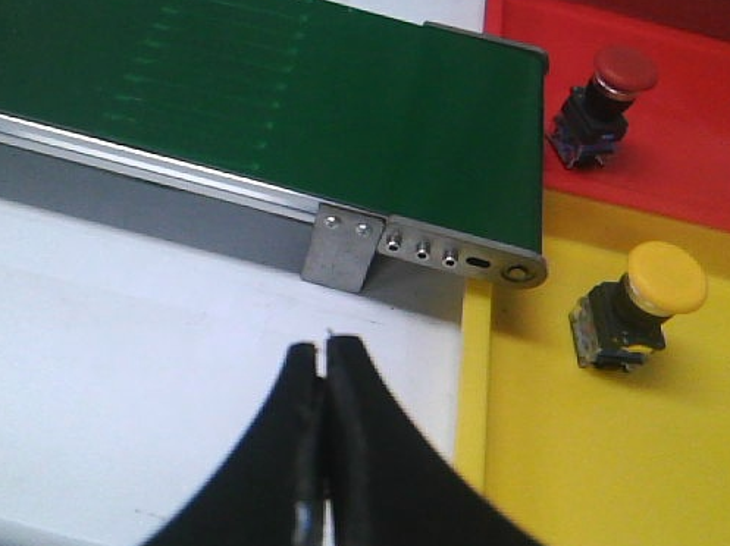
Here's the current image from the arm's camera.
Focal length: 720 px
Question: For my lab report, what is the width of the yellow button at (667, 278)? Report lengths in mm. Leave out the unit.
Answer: 35

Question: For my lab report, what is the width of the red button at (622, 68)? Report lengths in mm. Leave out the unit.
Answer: 36

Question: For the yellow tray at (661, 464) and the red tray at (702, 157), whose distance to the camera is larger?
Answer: red tray

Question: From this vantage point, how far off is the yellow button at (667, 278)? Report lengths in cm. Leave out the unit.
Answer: 33.6

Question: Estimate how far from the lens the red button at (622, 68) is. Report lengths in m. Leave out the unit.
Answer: 0.423

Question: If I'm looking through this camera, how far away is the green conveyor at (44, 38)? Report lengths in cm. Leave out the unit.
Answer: 38.0

